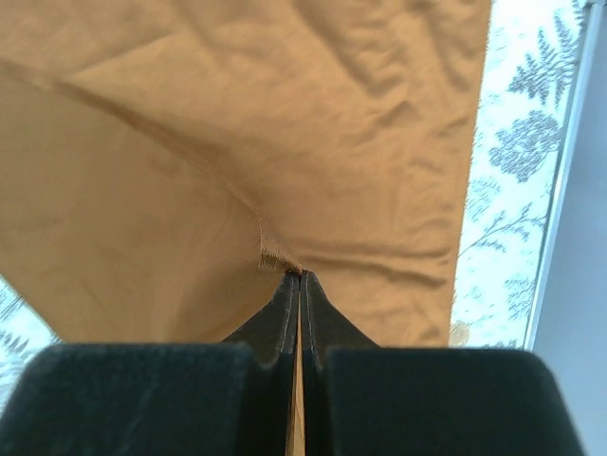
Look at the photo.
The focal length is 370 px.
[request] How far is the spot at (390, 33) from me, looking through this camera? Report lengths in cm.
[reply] 26.9cm
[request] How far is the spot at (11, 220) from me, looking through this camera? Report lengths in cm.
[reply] 24.1cm
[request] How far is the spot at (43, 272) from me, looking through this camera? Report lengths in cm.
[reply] 24.7cm
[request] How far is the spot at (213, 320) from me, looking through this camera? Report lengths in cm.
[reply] 25.3cm
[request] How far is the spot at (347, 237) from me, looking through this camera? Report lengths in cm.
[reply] 29.5cm
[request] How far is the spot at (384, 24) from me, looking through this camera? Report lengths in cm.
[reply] 26.7cm
